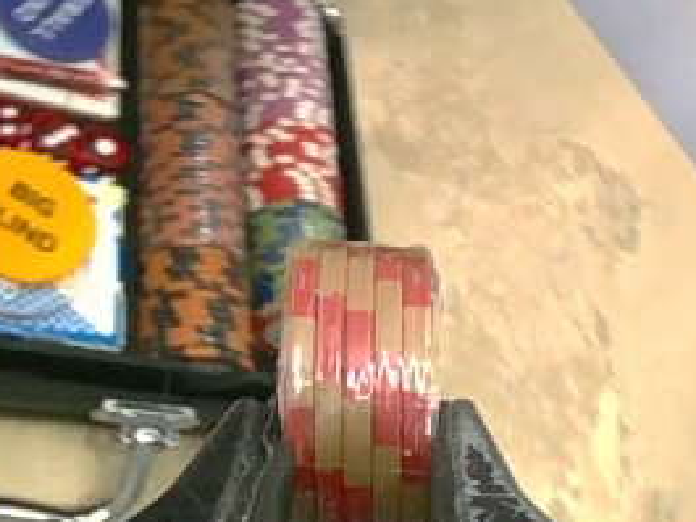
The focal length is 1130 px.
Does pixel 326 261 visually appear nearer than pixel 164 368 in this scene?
Yes

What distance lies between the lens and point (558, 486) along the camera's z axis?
50.2 cm

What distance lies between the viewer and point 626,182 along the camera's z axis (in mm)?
640

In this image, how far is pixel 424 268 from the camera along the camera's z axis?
0.137 m

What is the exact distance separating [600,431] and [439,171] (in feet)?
0.486

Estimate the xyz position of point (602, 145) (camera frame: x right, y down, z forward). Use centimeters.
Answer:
(14.9, -6.7, 64.7)

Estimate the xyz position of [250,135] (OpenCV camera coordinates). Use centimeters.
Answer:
(-3.8, -5.0, 45.4)

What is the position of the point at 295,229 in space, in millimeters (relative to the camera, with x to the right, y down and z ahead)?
(-19, -12, 429)

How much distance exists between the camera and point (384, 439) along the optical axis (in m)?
0.124

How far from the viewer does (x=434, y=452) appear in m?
0.121

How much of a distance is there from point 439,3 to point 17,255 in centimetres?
33.2

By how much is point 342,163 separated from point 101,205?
0.367 ft

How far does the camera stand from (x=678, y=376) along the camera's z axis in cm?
58.3

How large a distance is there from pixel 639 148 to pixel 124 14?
33.8cm

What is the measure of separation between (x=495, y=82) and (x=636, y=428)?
7.98 inches

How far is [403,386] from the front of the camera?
5.05 inches

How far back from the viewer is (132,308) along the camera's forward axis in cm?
39.9

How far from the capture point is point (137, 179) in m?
0.423

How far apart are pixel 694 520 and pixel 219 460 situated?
0.471 metres
